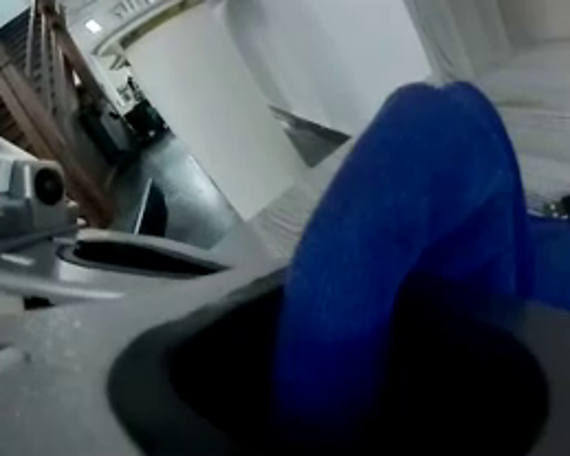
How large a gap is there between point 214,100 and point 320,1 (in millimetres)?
412

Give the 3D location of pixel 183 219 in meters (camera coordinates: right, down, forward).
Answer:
(-0.580, -0.034, 1.971)

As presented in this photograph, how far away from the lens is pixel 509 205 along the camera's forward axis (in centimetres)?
9.6

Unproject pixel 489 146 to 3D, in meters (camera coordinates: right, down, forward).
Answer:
(0.062, -0.021, 0.088)

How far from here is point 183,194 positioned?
2.20 metres

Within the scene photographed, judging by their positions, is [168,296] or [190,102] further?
[190,102]

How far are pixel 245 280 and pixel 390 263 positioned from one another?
4.2 centimetres

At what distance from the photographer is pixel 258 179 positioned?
1.07 metres

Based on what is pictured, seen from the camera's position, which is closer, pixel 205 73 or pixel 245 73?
pixel 205 73

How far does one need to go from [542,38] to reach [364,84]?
594mm

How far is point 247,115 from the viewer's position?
3.179 ft

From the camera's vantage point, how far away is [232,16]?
1350mm

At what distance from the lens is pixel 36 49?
225.5 centimetres

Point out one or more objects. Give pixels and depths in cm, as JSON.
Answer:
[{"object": "blue cloth", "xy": [414, 194], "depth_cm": 8.1}]

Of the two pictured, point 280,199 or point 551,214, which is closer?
point 551,214

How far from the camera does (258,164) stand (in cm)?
104.2

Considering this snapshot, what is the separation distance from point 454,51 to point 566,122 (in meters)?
0.14

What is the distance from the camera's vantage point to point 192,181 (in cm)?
228.5
